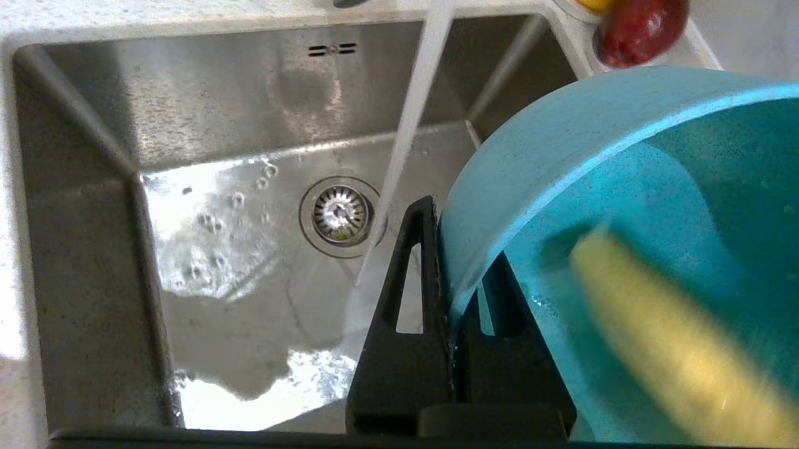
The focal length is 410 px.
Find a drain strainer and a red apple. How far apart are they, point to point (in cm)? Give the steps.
Drain strainer: pixel (341, 215), depth ≈ 53.2 cm
Red apple: pixel (643, 28), depth ≈ 37.1 cm
Difference across the image ≈ 34.5 cm
Depth difference = 53.2 − 37.1 = 16.1 cm
Straight-line distance = √(difference across the image² + depth difference²) = √(34.5² + 16.1²) = 38.1 cm
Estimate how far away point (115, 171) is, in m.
0.43
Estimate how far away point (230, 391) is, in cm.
43.8
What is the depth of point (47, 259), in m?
0.27
